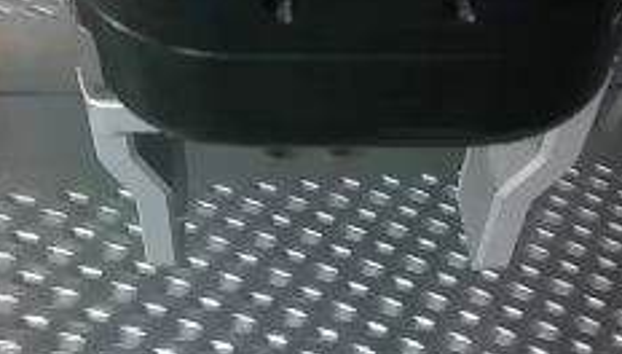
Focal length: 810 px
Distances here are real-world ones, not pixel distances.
Going straight from the spot at (261, 162) to the spot at (486, 341) covers 4.8 inches.
The range from the camera to the spot at (52, 132) is 13.4 inches.
Between the spot at (261, 162) and the spot at (486, 341), the object deeper in the scene is the spot at (261, 162).
The 3D distance between the spot at (183, 333) and the spot at (473, 304) comes to 4.5 inches.
The Euclidean distance from the spot at (63, 221) to the spot at (382, 323) measures 5.0 inches.
The z-distance from the camera to the spot at (63, 221) is 12.0 inches.
